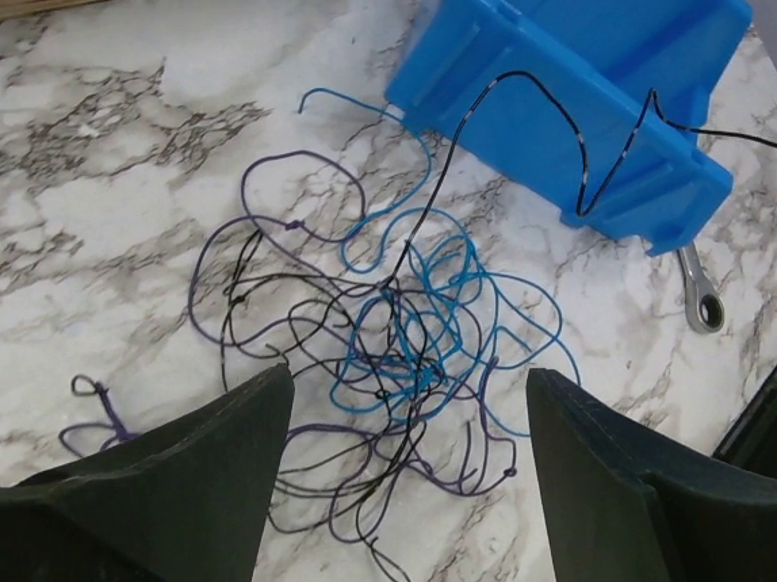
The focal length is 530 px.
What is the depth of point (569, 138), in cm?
31.6
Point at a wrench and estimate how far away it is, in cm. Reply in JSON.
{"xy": [704, 306], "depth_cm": 45.2}
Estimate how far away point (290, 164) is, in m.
0.303
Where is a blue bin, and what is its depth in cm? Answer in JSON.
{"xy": [601, 45], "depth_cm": 40.2}
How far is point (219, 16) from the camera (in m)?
0.299
